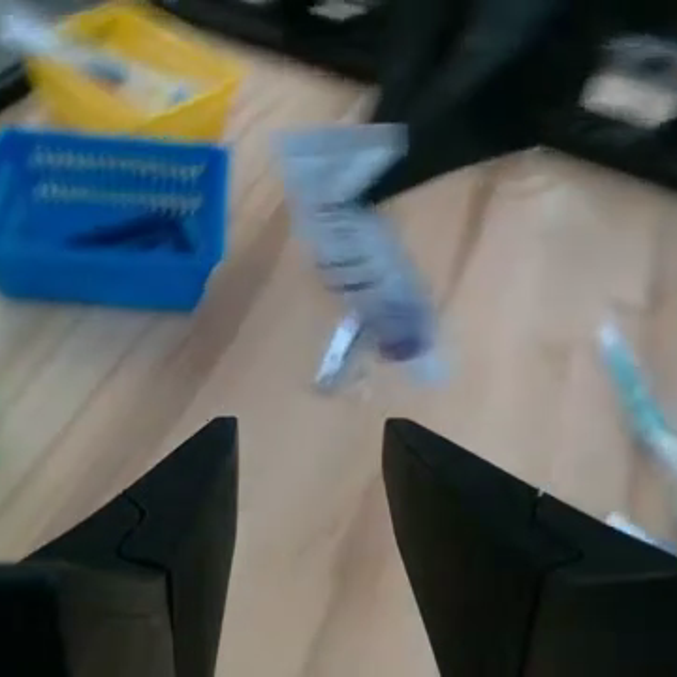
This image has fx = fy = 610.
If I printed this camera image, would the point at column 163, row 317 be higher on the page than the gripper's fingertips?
yes

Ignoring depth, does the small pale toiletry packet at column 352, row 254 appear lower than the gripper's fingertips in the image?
no

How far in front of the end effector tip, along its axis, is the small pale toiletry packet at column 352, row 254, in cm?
7 cm

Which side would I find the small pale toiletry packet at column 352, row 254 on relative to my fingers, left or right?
right

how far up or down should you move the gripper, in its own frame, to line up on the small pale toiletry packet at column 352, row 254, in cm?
up by 2 cm

